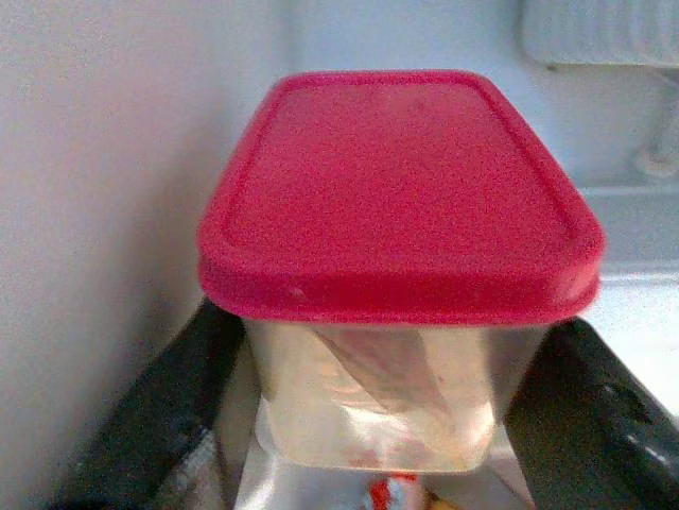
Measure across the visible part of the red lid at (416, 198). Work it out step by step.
True size ≈ 5.9 cm
Opposite edges: (213, 198), (580, 198)
Size in the image = 580 - 213 = 367 px
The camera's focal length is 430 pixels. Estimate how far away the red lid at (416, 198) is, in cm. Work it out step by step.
Distance from the camera = focal length * true size / size in the image = 430 * 5.9 / 367 = 6.9 cm
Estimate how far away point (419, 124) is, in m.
0.09
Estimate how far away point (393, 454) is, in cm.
9.5
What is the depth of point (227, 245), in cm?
6.1
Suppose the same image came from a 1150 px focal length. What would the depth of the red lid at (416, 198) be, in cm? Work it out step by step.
Distance from the camera = focal length * true size / size in the image = 1150 * 5.9 / 367 = 18.5 cm
